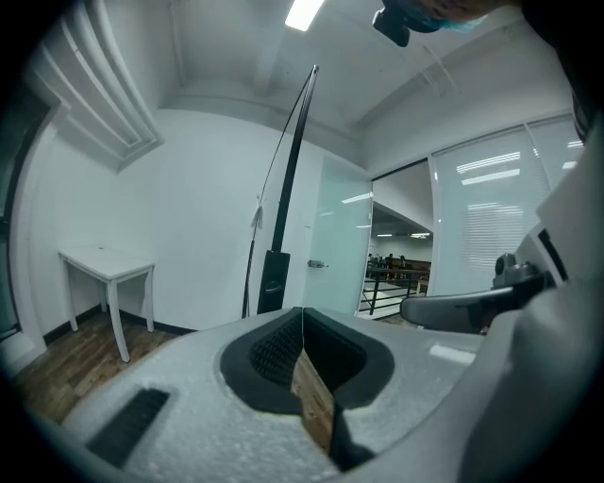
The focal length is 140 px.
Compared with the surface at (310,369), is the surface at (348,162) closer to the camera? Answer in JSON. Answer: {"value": false}
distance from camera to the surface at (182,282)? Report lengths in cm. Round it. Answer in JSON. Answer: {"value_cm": 115}
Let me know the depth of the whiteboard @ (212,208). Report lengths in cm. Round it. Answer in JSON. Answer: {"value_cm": 127}
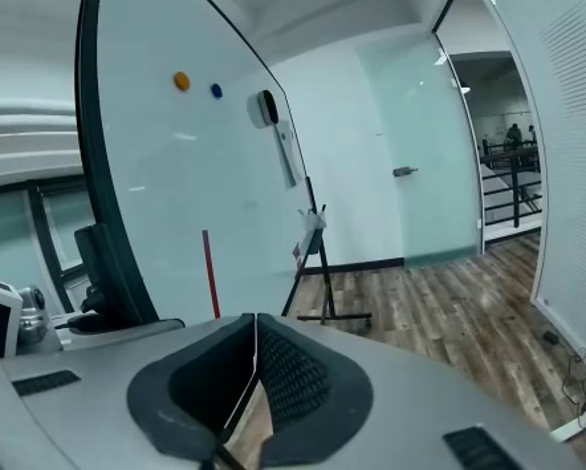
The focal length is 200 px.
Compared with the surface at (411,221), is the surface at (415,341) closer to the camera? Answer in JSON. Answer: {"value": true}
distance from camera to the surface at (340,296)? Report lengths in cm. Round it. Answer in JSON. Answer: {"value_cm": 195}
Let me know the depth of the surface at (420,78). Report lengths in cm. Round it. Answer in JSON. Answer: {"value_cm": 152}
